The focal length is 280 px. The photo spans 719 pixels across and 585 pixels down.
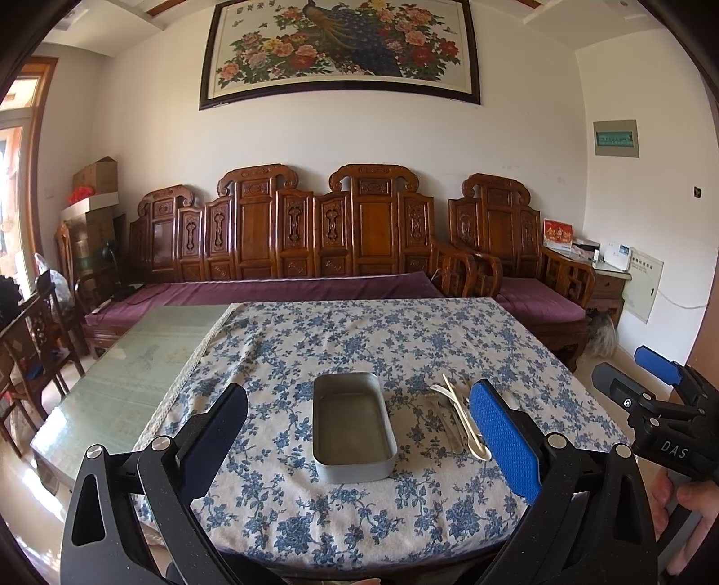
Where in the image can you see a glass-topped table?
(135,360)

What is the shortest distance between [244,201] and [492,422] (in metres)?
1.71

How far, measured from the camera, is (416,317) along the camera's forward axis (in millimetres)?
855

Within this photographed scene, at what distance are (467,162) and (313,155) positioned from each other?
37.36 inches

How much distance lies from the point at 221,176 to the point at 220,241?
0.42 meters

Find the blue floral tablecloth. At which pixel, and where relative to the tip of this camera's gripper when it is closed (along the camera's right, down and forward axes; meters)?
[360,342], offset (0.003, 0.061, 0.593)

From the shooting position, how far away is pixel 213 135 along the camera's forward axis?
52.40 inches

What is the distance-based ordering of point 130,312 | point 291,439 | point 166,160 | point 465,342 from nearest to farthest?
point 291,439, point 465,342, point 130,312, point 166,160

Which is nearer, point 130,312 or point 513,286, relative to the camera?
point 130,312

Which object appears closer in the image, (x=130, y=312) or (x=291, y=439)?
(x=291, y=439)

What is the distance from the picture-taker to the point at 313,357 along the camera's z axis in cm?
66.0

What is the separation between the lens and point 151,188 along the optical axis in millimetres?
1411

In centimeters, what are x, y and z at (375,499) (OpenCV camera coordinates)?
(2.3, 27.7, 32.6)

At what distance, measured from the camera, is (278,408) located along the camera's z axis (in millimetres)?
497

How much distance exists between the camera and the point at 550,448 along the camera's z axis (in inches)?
2.45

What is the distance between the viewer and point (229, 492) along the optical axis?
0.31 m

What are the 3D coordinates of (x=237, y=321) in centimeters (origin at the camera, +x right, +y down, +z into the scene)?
(-37.6, 4.8, 79.3)

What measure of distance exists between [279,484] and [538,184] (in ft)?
7.00

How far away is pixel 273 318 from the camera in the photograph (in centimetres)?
83.8

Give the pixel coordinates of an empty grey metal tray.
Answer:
(353,425)
